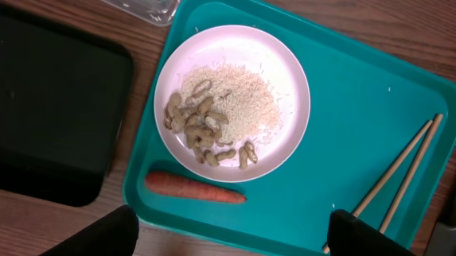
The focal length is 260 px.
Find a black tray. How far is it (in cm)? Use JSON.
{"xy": [43, 110], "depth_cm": 29.9}
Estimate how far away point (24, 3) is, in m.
0.284
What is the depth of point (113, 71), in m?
0.301
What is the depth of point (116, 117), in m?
0.310
